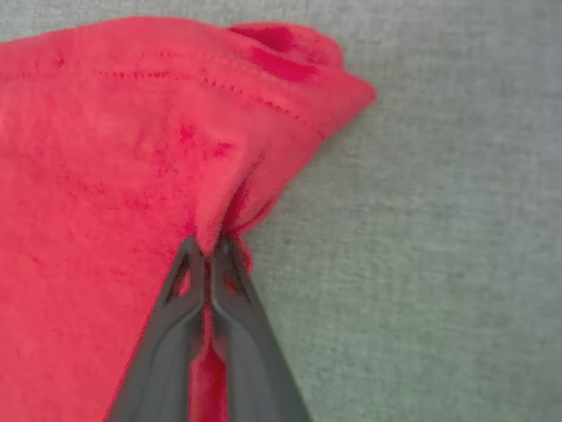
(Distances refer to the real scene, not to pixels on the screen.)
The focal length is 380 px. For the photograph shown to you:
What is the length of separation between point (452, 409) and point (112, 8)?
0.165 meters

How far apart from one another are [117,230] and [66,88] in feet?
0.172

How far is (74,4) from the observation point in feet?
0.422

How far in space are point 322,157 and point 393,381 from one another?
65mm

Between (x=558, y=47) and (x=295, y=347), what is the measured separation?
0.363 ft

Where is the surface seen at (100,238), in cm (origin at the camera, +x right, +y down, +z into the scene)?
(-6.0, 0.9, 11.8)

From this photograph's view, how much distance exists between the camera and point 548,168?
0.114 metres

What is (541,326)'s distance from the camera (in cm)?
10.9

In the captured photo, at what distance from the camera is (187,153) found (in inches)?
4.57

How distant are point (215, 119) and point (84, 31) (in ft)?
0.209

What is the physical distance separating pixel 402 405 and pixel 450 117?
0.264ft

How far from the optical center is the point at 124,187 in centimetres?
11.9

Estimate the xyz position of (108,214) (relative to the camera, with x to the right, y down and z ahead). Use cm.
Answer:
(-5.8, 0.1, 11.9)

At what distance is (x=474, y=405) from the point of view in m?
0.108

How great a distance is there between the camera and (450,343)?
0.358 ft

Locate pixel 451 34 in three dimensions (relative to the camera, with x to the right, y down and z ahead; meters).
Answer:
(0.048, -0.051, 0.121)

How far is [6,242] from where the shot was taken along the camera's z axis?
0.118 meters

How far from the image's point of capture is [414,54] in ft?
0.393
